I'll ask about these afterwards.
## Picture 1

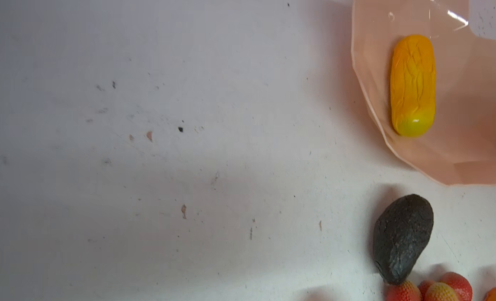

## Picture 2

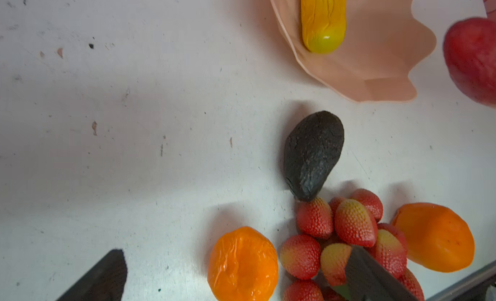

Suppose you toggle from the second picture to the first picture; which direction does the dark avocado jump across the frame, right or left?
right
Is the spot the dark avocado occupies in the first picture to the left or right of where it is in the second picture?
right
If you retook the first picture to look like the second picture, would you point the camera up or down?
down
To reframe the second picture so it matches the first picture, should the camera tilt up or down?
up
